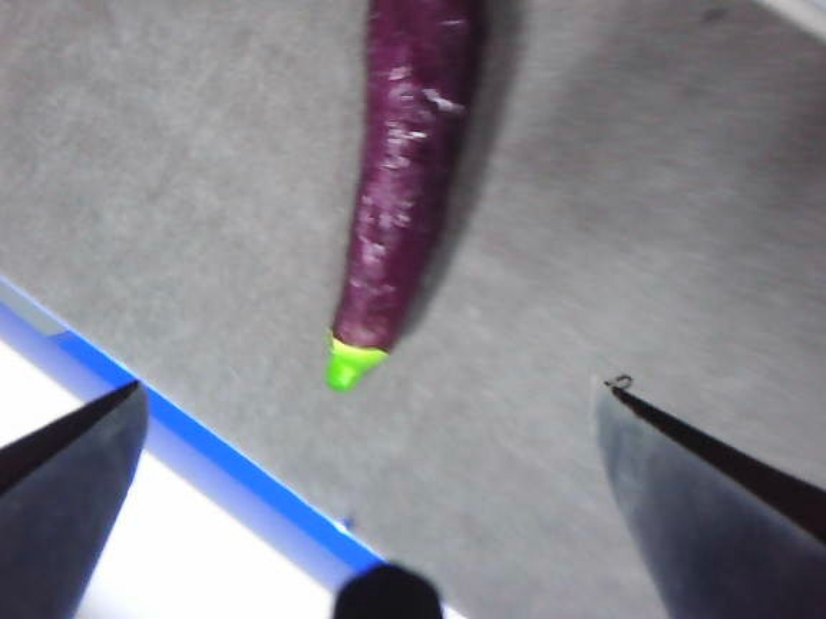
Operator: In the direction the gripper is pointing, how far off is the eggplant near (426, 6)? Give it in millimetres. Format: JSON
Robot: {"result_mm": 115}
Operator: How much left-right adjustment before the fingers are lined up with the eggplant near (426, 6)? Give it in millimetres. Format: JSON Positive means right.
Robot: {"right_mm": 16}
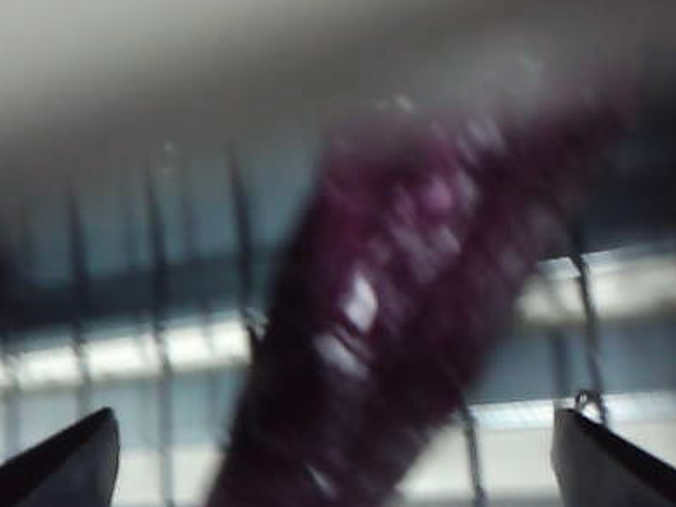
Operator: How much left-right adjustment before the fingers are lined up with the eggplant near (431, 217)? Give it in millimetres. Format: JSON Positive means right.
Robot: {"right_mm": 12}
